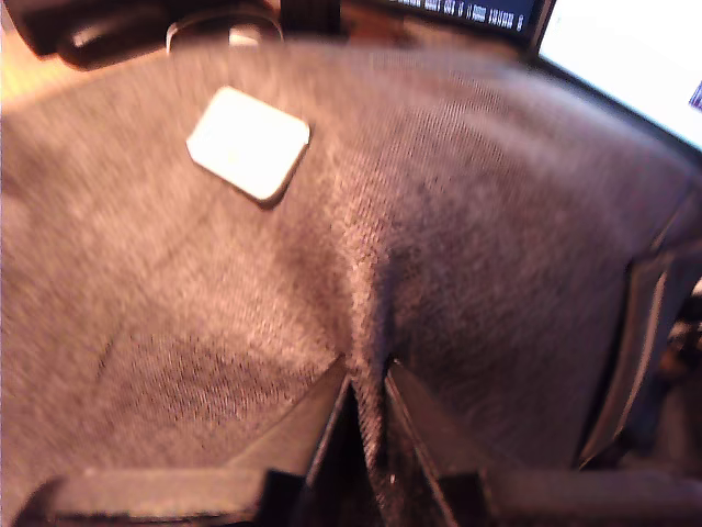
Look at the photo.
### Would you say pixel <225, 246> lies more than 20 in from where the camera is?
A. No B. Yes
A

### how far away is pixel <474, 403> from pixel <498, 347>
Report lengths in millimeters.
20 mm

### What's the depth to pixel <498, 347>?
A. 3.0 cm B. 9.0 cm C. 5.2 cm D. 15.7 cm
D

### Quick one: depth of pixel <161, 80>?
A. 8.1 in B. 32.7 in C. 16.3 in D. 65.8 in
A

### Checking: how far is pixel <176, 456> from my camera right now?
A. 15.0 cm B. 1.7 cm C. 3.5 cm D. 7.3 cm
A

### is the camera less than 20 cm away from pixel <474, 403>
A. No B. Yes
B

